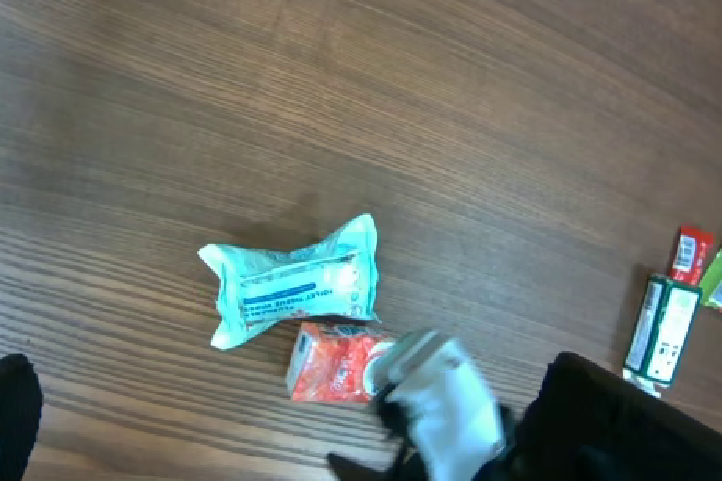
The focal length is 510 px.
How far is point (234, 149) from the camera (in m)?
0.36
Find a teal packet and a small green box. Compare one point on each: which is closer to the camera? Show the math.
Teal packet: at (315, 279), depth ≈ 33.6 cm
Small green box: at (666, 315), depth ≈ 46.1 cm
Depths: 33.6 < 46.1
Answer: teal packet
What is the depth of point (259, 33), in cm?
35.3
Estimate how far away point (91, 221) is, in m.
0.34
